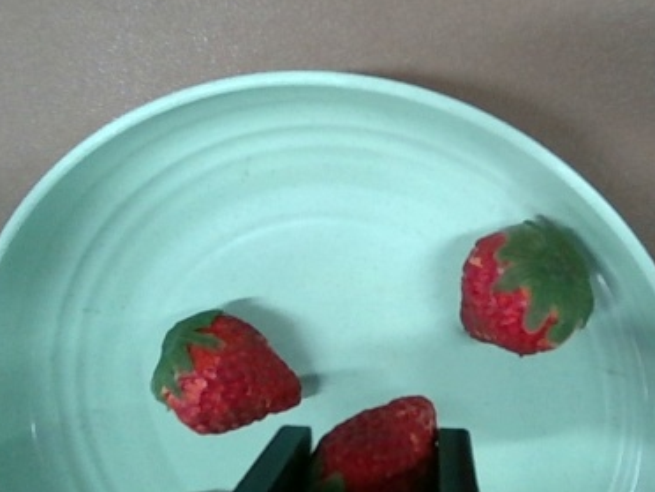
The distance between the lens and the plate at (73, 281) is 20.2 centimeters.
In the comparison between the spot at pixel (44, 454) and the spot at pixel (419, 59), the closer to the camera is the spot at pixel (419, 59).
The spot at pixel (51, 422) and the spot at pixel (615, 295) differ in depth, and the closer of them is the spot at pixel (615, 295).
The distance from the camera to the spot at pixel (432, 328) minus the distance to the spot at pixel (370, 97) comes out to 2.9 centimeters.
Along the camera's viewing axis, the spot at pixel (32, 385) is 21.0 centimeters out.
